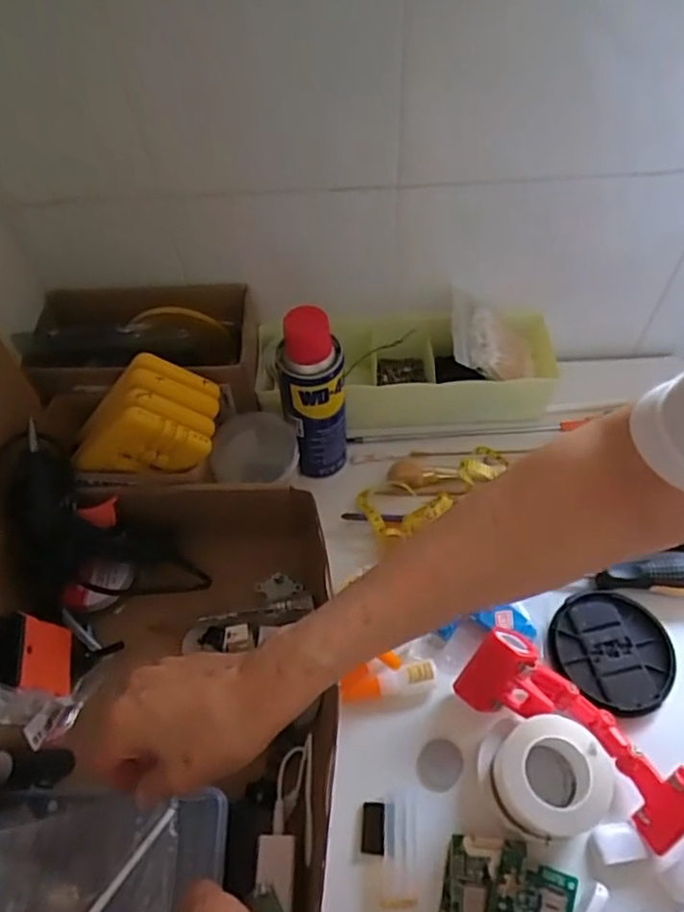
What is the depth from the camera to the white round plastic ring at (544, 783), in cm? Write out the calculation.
Edges: (552, 715), (552, 839)
Physical size across the view ~ 7.8 cm
Size in pixels = 839 - 715 = 124 px
Focal length ~ 630 px
Distance = focal length * physical size / size in pixels = 630 * 7.8 / 124 = 39.6 cm
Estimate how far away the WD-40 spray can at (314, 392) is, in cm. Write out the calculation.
Edges: (309, 305), (314, 479)
Physical size across the view ~ 14.0 cm
Size in pixels = sqrt((314 - 309)**2 + (479 - 305)**2) = 174 px
Distance = focal length * physical size / size in pixels = 630 * 14.0 / 174 = 50.7 cm
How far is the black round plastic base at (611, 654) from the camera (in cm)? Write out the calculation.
Edges: (548, 654), (675, 654)
Physical size across the view ~ 9.5 cm
Size in pixels = 675 - 548 = 127 px
Distance = focal length * physical size / size in pixels = 630 * 9.5 / 127 = 47.1 cm
